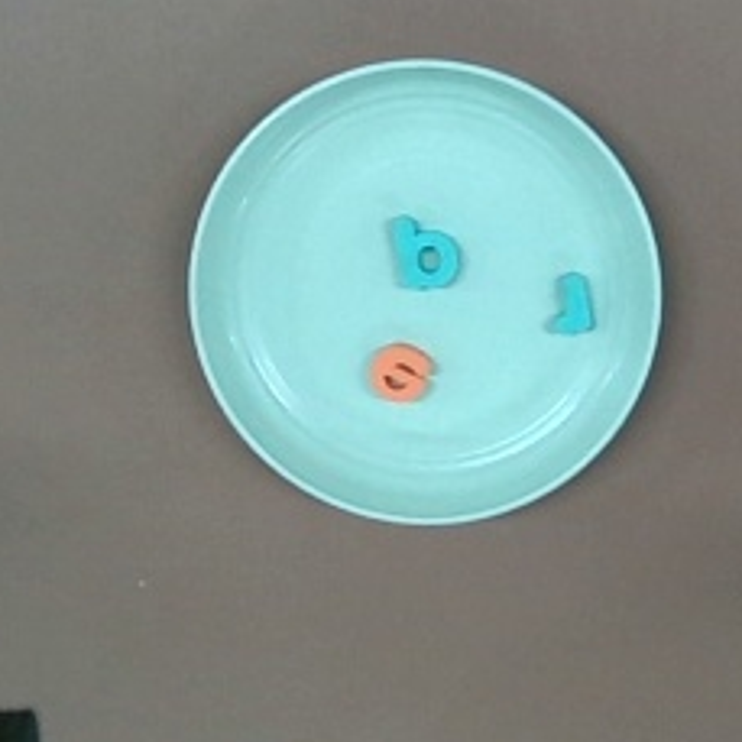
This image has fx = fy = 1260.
I'm about to grab the blue plate seen at (426, 205). How wide is it, in centimetres? Answer in JSON. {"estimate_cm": 19.7}
Range to the blue plate seen at (426, 205), in centimetres? Answer in JSON. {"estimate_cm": 54.0}
